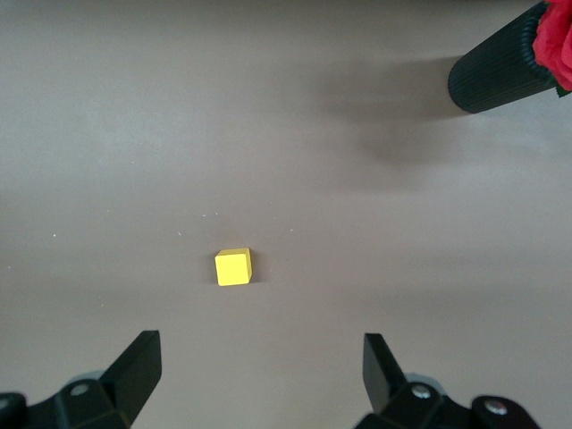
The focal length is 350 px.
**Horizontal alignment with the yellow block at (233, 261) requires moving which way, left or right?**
left

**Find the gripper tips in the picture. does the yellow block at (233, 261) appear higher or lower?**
higher

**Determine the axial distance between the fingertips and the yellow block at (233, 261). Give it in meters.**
0.383

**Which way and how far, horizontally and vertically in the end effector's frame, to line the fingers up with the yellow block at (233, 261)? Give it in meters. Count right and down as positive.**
(-0.072, 0.057)

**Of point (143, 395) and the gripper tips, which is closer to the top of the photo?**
the gripper tips

